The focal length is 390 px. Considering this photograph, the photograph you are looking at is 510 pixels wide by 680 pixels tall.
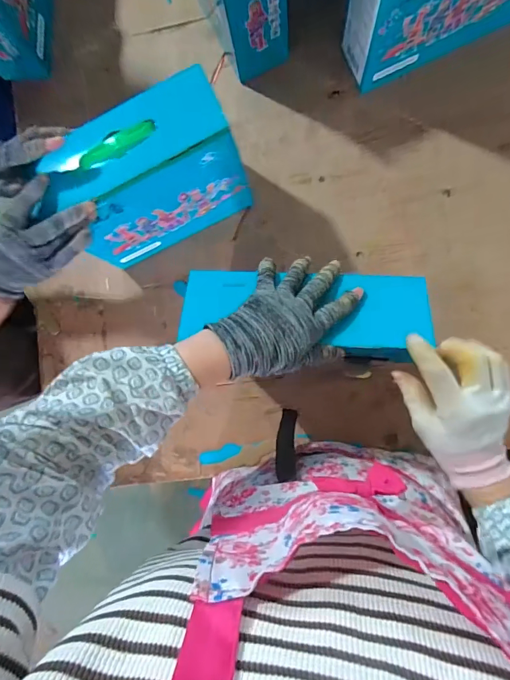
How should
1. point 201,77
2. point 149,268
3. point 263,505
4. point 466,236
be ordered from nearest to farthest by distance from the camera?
point 263,505, point 201,77, point 466,236, point 149,268

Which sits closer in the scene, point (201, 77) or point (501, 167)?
point (201, 77)

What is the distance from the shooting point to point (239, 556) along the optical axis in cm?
24.7

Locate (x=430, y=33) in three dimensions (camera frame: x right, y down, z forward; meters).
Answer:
(0.262, -0.459, 0.582)

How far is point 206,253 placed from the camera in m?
0.68

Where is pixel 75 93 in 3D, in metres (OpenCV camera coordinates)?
(-0.331, -0.457, 0.719)

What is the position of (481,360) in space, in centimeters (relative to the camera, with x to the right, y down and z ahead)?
(19.7, 1.8, 33.9)

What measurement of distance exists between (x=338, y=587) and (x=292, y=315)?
22.7 cm

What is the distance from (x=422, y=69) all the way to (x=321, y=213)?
283 mm

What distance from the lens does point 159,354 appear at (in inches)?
13.22

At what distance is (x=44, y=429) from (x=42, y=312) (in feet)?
1.67

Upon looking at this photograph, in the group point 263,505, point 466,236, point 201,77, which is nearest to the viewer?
point 263,505

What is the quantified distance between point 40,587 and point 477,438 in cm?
35.0

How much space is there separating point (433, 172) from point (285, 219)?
10.02 inches

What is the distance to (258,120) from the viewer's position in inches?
26.67

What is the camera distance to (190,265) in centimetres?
68.6

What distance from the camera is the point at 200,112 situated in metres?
0.47

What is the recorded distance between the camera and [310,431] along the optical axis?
26.21 inches

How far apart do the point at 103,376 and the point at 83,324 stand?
1.421 ft

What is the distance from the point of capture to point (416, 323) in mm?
396

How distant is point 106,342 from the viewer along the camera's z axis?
701mm

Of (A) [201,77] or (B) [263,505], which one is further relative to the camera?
(A) [201,77]
